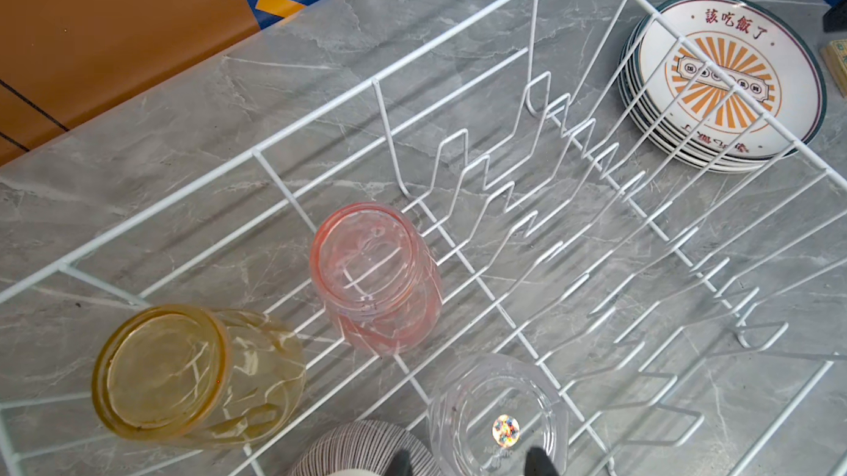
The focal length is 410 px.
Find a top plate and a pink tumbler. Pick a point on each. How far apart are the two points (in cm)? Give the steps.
Top plate: pixel (743, 38), depth: about 41.2 cm
Pink tumbler: pixel (372, 266), depth: about 22.7 cm
Difference across the image: about 38.6 cm
Depth difference = 41.2 - 22.7 = 18.5 cm
Straight-line distance = sqrt(difference across the image^2 + depth difference^2) = sqrt(38.6^2 + 18.5^2) = 42.8 cm
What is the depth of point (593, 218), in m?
0.370
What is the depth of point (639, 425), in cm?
31.6
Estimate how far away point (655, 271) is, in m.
0.358
